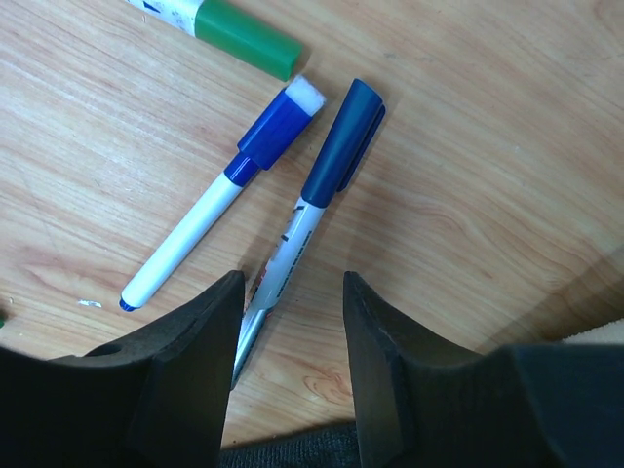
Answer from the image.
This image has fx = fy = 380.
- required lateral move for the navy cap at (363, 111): right
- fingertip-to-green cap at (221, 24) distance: 0.091 meters
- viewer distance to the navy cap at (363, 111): 0.118 meters
